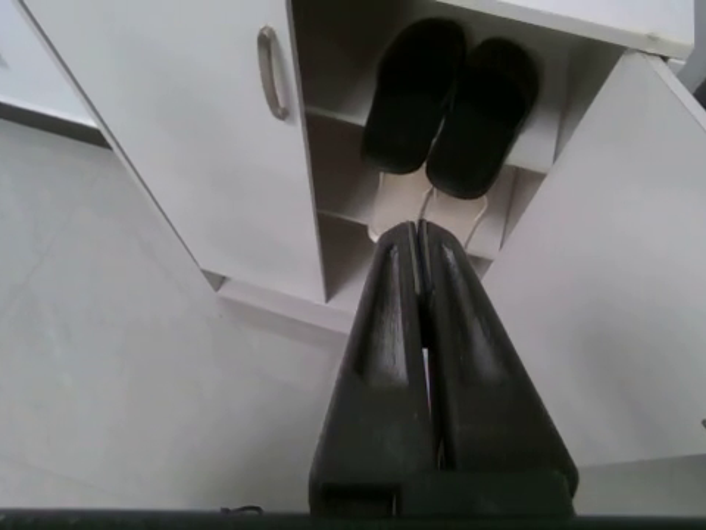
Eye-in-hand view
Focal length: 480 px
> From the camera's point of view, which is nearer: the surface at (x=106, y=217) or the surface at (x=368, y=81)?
the surface at (x=368, y=81)
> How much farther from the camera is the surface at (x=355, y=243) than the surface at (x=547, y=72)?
~41.5 centimetres
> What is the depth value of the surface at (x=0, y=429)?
~95.9 centimetres
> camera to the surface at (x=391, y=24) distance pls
~60.1 centimetres
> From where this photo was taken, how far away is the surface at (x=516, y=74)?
~53.7 centimetres
